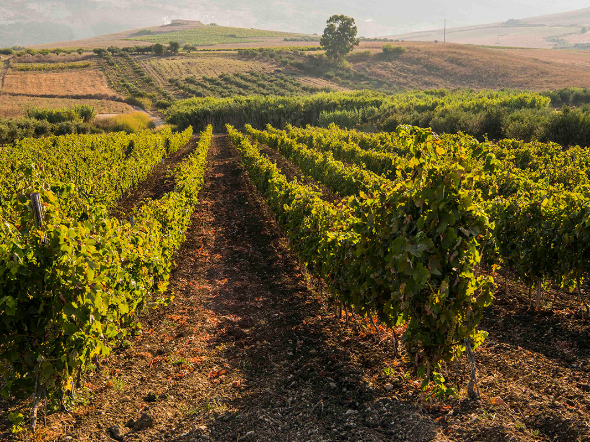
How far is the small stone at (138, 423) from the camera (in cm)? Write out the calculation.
Opposite edges: (128, 427), (151, 415)
Real size: about 27.1 cm
Apparent size = sqrt((151 - 128)^2 + (427 - 415)^2) = 26 px
Focal length: about 450 px
Distance = focal length * real size / apparent size = 450 * 27.1 / 26 = 469.0 cm
